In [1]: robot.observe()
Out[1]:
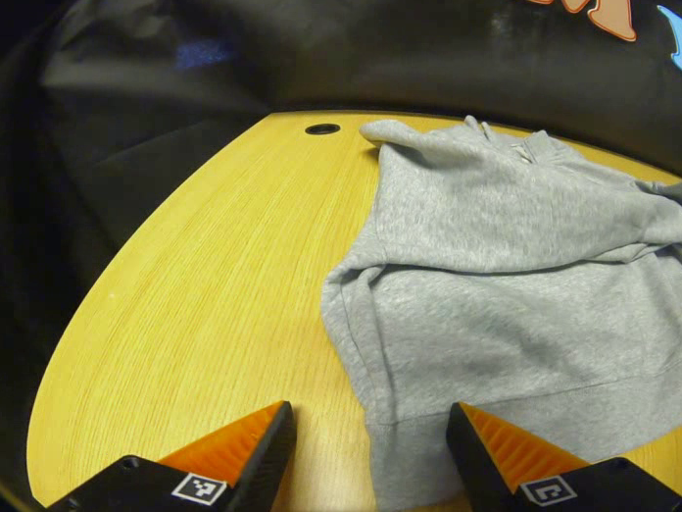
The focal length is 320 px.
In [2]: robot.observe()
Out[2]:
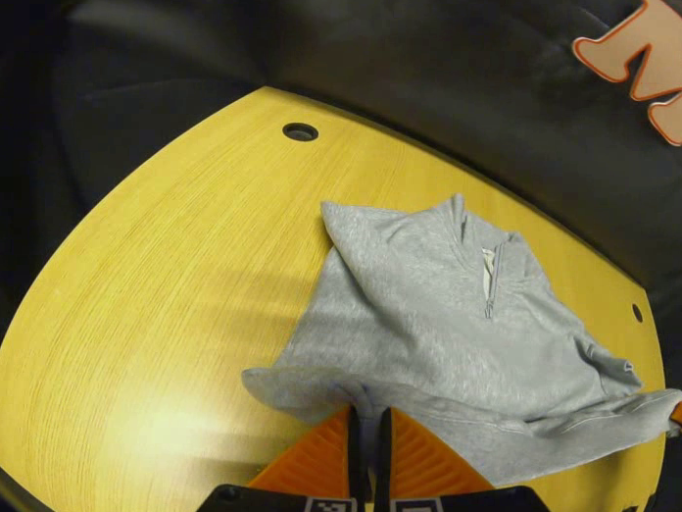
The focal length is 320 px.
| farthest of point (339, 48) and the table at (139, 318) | point (339, 48) |
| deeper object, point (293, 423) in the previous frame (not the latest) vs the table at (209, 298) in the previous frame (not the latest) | the table at (209, 298) in the previous frame (not the latest) |
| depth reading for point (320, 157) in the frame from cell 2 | 15 in |
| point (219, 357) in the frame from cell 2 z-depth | 9 in |
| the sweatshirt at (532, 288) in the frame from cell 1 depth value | 7 in |
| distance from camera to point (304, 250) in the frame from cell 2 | 12 in |
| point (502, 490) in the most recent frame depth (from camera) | 2 in |
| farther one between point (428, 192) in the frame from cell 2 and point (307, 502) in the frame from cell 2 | point (428, 192) in the frame from cell 2 |
